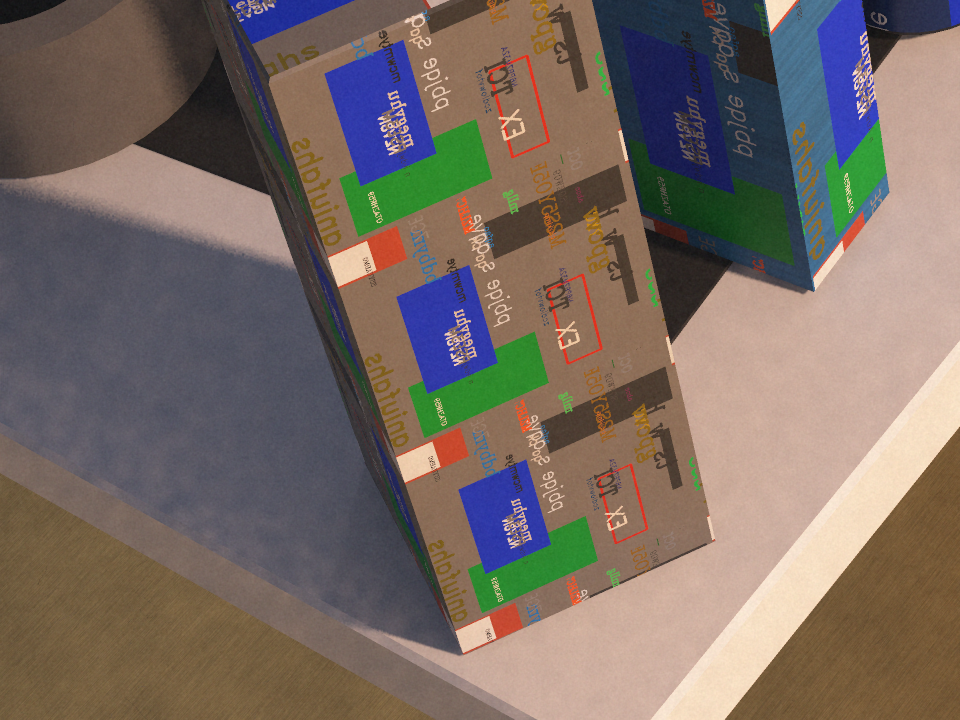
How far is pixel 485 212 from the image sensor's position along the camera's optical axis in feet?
2.28

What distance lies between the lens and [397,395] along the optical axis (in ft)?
2.37

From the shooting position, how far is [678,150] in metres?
0.84

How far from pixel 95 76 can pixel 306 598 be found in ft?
0.59

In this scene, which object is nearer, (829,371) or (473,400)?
(473,400)

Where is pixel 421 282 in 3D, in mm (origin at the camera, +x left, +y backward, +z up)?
(13, -701, 17)

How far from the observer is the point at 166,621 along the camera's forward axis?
5.827 ft

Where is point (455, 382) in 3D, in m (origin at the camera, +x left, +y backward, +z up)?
(0.006, -0.727, -0.005)

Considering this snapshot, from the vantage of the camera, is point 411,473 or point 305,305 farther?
point 305,305

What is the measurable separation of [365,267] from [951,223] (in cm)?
22.4

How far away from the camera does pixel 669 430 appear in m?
0.77

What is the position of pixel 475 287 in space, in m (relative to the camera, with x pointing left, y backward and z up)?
(0.001, -0.708, 0.016)

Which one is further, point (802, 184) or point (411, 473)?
point (802, 184)

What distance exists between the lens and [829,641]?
1683 millimetres

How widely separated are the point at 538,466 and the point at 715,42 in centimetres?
11.7

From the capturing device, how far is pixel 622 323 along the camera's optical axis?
2.410 feet

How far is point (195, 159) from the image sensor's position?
0.93 m

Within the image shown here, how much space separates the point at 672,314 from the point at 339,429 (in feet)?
0.31

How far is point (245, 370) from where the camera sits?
2.859ft

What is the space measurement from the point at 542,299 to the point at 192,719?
1045mm

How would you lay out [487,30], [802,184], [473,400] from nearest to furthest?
1. [487,30]
2. [473,400]
3. [802,184]

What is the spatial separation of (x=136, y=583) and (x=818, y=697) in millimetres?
394

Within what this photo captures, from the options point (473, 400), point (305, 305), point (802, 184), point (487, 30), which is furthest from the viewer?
point (305, 305)
